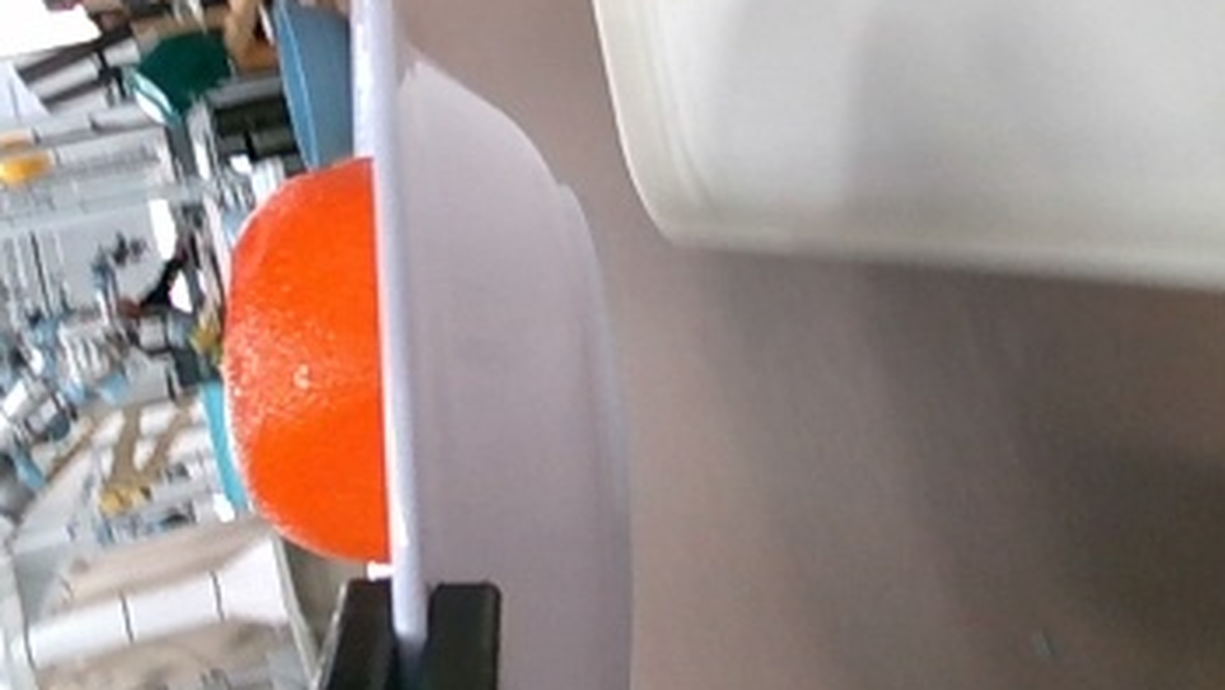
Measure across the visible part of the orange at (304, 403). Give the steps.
True span ≈ 6.2 cm
Edges: (295, 179), (310, 546)
Span in pixels = √((310 - 295)² + (546 - 179)²) = 367 px
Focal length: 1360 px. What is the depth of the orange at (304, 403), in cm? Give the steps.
Depth = focal length · true span / span in pixels = 1360 · 6.2 / 367 = 23.0 cm
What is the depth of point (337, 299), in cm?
21.3
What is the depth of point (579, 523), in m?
0.179
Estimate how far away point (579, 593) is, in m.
0.176
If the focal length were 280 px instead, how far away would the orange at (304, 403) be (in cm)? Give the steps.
Depth = focal length · true span / span in pixels = 280 · 6.2 / 367 = 4.7 cm
